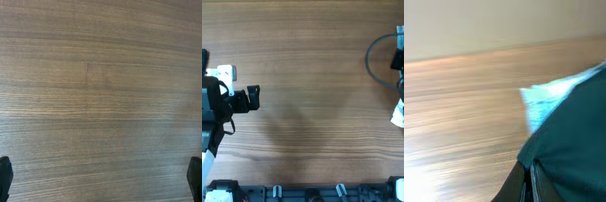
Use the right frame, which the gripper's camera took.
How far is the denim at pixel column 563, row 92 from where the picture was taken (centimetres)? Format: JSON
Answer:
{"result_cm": 32.1}
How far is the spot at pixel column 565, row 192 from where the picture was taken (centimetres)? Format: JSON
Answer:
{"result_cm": 22.7}
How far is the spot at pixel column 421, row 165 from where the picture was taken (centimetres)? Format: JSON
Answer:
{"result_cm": 27.8}
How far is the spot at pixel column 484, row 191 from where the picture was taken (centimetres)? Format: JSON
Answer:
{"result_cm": 24.8}
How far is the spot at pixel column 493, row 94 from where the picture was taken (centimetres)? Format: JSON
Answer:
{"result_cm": 34.4}
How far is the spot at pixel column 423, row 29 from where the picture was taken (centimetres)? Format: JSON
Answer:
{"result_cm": 35.3}
